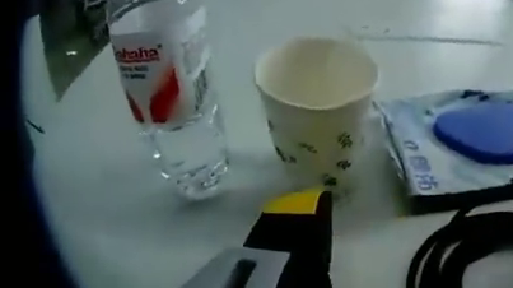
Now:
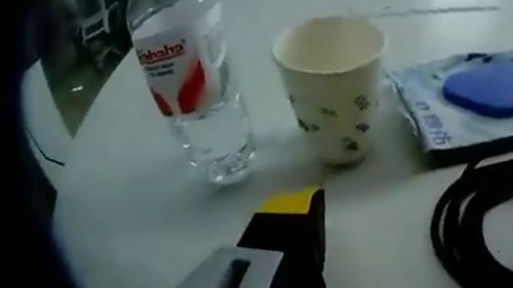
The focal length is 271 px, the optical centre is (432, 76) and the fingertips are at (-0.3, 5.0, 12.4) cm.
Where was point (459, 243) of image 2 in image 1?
out of view
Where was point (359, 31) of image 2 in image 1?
[351, 62]
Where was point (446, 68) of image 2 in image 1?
[440, 104]
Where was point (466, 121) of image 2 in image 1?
[456, 166]
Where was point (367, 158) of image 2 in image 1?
[347, 195]
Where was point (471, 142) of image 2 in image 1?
[459, 189]
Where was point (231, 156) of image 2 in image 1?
[205, 169]
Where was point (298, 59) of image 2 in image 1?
[280, 86]
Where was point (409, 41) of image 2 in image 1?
[404, 69]
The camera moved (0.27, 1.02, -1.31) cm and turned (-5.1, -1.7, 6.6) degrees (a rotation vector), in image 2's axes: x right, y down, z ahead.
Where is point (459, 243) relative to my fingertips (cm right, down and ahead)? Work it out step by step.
Same point in image 1: out of view, so can't triangulate
Depth ~ 12.2 cm
Right of the camera ~ 1.4 cm
Down from the camera ~ 8.7 cm
From the fingertips = (right, down, depth) - fingertips = (1.4, 8.7, 12.2) - (-0.3, 5.0, 12.4) = (1.7, 3.7, -0.2) cm
Between the fingers? no
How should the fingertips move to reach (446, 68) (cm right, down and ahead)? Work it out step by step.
Same point in image 1: (440, 104)
Lens distortion: small
With the camera's turn undone = (440, 104) rotated by (5.1, 1.7, -6.6) degrees = (450, 78)
Parallax in y = 78 - 68 = 10 px
Pixels from centre = 78 - 76 = 2 px
Depth = (focal length * move down - pixels from centre * move ahead) / parallax = (271 * 1.02 - 2 * (-1.31)) / 10 = (276.42 - (-2.62)) / 10 = 279.04 / 10 = 27.9 cm
Right of the camera = (x - centre x) * depth / focal length = (446 - 432) * 27.9 / 271 = 1.4 cm
Down from the camera = (y - centre y) * depth / focal length = (68 - 76) * 27.9 / 271 = -0.8 cm
From the fingertips = (right, down, depth) - fingertips = (1.4, -0.8, 27.9) - (-0.3, 5.0, 12.4) = (1.7, -5.8, 15.5) cm
Between the fingers? no
